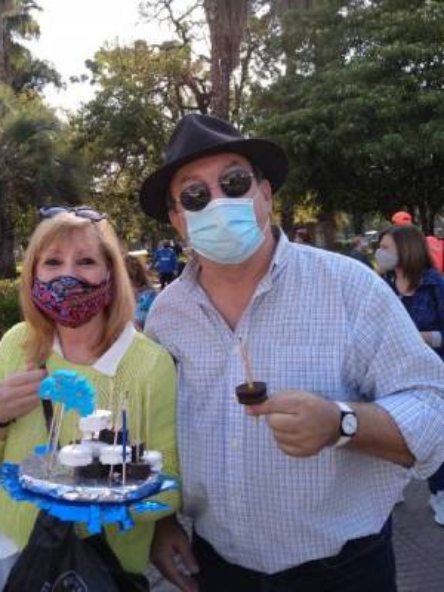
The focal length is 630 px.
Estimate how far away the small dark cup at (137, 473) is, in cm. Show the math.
Endpoints: (125, 472), (151, 472)
True size ≈ 6.5 cm
Apparent size = 151 - 125 = 26 px
Depth = focal length × true size / apparent size = 630 × 6.5 / 26 = 157.5 cm
